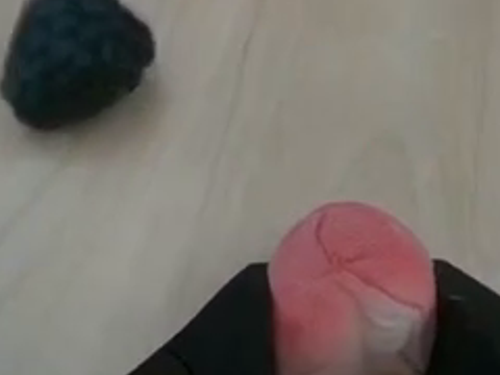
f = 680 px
teleop here, will the small dark bumpy berry fit between the pads at 0.01 m open?
A) No B) Yes
Answer:
A) No
